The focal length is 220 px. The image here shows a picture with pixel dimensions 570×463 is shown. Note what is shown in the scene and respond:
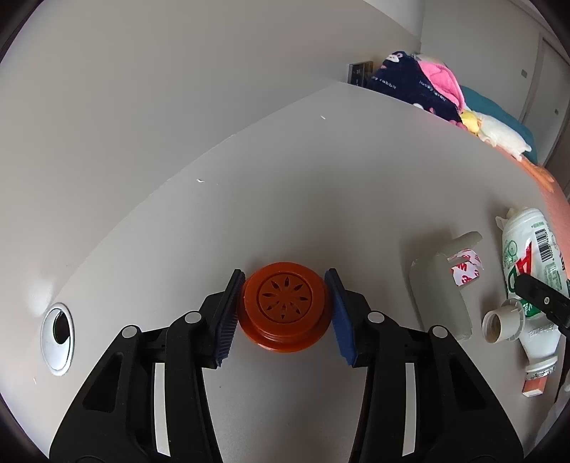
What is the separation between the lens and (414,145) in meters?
0.226

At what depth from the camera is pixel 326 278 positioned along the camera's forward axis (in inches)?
4.25

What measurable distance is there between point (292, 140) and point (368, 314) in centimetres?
19.1

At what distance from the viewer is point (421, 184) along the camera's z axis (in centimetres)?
18.1

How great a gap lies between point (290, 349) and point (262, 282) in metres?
0.033

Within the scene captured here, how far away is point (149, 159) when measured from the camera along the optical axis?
0.158m

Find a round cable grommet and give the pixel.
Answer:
(57, 333)

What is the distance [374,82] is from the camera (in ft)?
1.436

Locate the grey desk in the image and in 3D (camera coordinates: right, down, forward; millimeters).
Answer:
(320,177), at (29, -42, 182)

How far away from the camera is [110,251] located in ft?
0.445

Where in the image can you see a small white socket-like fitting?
[503,326]

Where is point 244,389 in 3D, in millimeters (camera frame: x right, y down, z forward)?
(-21, 83, 89)

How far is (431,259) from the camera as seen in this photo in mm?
100

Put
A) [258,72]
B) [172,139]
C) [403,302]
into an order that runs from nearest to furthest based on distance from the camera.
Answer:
[403,302], [172,139], [258,72]

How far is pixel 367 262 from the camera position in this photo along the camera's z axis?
5.25 inches

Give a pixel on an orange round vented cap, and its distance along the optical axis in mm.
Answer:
(284, 313), 85 mm

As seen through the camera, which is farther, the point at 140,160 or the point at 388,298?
the point at 140,160

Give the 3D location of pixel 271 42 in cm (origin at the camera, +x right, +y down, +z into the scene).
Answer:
(-1.7, -21.6, 19.1)

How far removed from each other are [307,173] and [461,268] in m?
0.145

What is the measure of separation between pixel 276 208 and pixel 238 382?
119 millimetres

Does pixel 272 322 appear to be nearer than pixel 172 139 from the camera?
Yes
